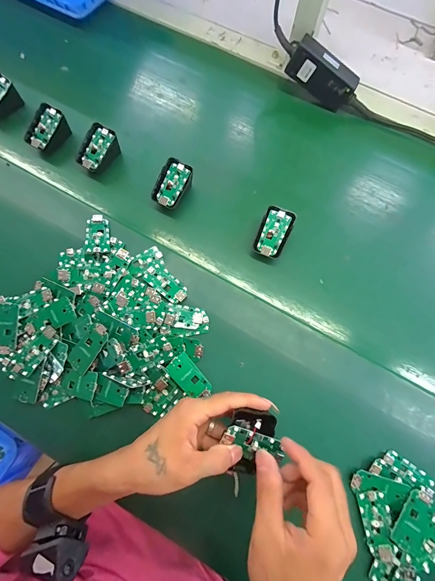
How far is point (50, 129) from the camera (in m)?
0.415
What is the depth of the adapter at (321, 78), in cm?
45.1
